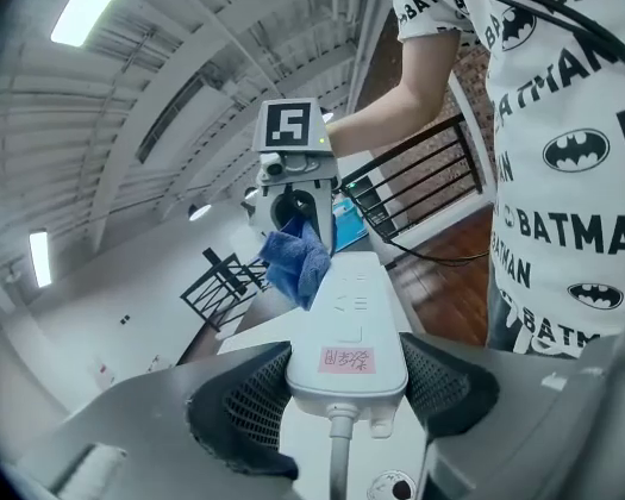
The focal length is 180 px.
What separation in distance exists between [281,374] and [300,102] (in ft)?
0.781

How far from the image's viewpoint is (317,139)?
173mm

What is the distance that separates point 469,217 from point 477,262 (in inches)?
27.00

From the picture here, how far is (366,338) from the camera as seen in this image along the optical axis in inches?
3.87

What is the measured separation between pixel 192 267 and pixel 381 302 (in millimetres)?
4798

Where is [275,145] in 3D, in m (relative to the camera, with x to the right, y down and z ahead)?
(-0.043, -0.113, 0.180)

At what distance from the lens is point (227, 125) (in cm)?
274.9

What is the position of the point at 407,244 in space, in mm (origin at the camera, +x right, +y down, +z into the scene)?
(991, -51, 1712)

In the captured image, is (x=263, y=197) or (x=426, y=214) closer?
(x=263, y=197)

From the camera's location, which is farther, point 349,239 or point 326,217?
point 349,239

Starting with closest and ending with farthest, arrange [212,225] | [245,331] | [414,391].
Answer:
[414,391] → [245,331] → [212,225]

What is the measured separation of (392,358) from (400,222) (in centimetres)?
201.2

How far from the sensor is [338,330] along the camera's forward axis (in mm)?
106

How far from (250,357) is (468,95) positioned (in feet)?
7.028

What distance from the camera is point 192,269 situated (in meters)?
3.900

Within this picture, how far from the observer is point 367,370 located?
0.261 feet

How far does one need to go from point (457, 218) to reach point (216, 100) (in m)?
3.051

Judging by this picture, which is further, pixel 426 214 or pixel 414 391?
pixel 426 214

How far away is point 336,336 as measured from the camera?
0.103 metres

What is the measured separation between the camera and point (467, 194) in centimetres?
144.1

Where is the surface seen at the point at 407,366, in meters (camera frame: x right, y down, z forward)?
(0.053, 0.068, 0.085)

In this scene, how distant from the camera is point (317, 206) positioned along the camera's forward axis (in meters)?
0.207

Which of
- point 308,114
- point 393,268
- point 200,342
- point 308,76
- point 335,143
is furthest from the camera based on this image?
point 200,342
